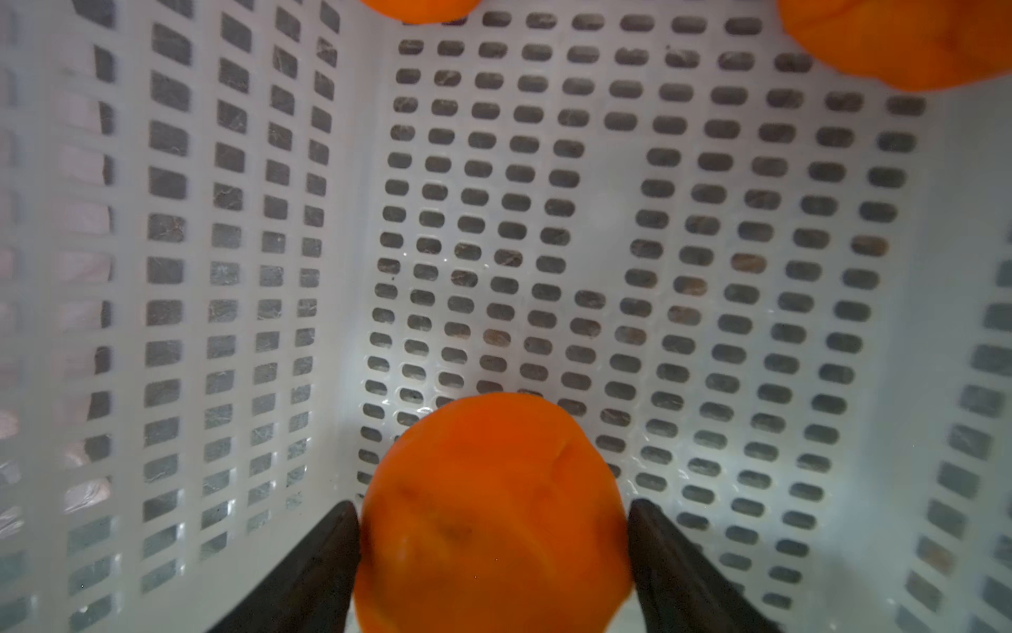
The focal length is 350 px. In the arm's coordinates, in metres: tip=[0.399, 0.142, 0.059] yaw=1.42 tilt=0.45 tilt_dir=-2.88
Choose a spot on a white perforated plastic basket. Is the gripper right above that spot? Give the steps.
White perforated plastic basket: at (335, 218)
Spot straight below the gripper: (498, 517)
Gap right in the picture ≈ -0.074 m
Gap up in the picture ≈ 0.083 m
Picture right, in the arm's axes = (cos(yaw), sin(yaw)) = (cos(1.42), sin(1.42)) = (0.150, 0.989)
Picture up, in the arm's axes = (-sin(yaw), cos(yaw)) = (-0.989, 0.150)
Move = gap right × picture right + gap up × picture up = -0.074 × (0.150, 0.989) + 0.083 × (-0.989, 0.150) = (-0.093, -0.061) m
New position = tip + move = (0.399, 0.142) + (-0.093, -0.061) = (0.306, 0.081) m
Length of the move = √((-0.093)² + (-0.061)²) = 0.111 m
Lined up (within 0.02 m)? 0.111 ≥ 0.02, so no
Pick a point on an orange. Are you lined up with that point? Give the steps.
Orange: at (493, 515)
Spot straight below the gripper: (498, 517)
Gap right in the picture ≈ 0.002 m
Gap up in the picture ≈ 0.009 m
Picture right, in the arm's axes = (cos(yaw), sin(yaw)) = (cos(1.42), sin(1.42)) = (0.150, 0.989)
Picture up, in the arm's axes = (-sin(yaw), cos(yaw)) = (-0.989, 0.150)
Move = gap right × picture right + gap up × picture up = 0.002 × (0.150, 0.989) + 0.009 × (-0.989, 0.150) = (-0.009, 0.003) m
New position = tip + move = (0.399, 0.142) + (-0.009, 0.003) = (0.390, 0.145) m
Length of the move = √((-0.009)² + 0.003²) = 0.009 m
Lined up (within 0.02 m)? 0.009 < 0.02, so yes
